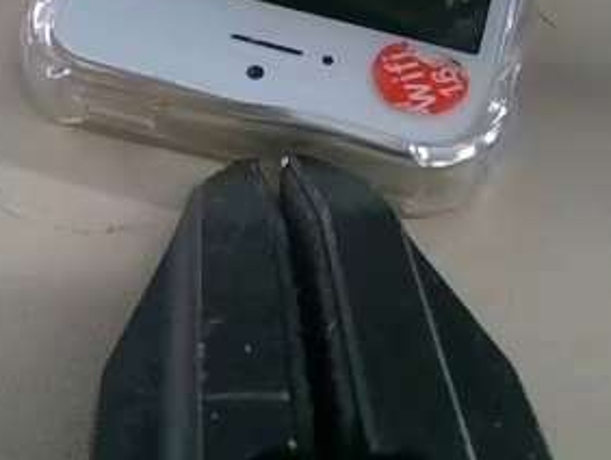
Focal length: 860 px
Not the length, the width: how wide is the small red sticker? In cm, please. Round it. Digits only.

1

